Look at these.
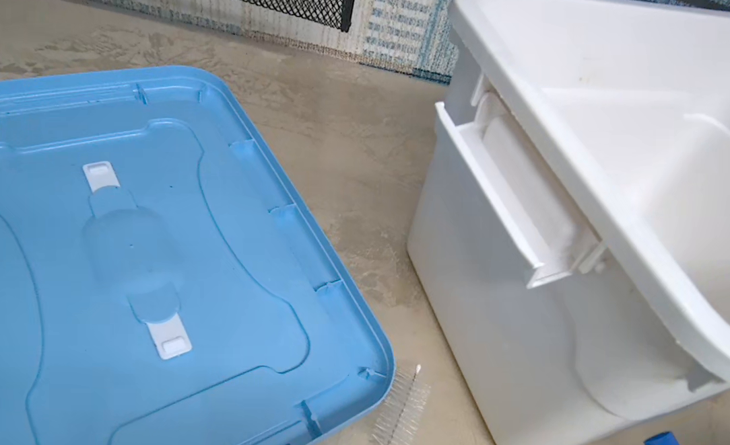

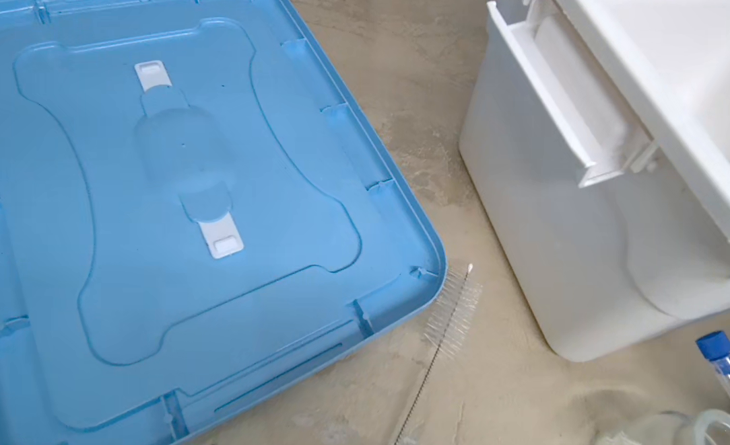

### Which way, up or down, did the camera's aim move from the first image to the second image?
down

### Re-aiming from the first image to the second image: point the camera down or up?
down

